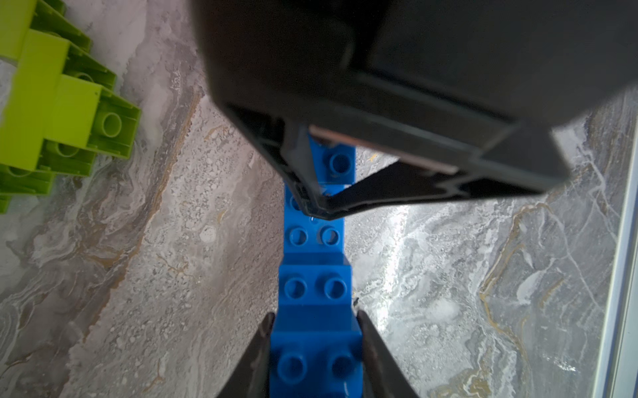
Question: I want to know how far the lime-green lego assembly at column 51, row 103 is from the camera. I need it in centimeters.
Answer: The lime-green lego assembly at column 51, row 103 sits about 11.0 centimeters away.

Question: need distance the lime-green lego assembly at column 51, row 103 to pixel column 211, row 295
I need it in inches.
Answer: Straight line: 5.0 inches.

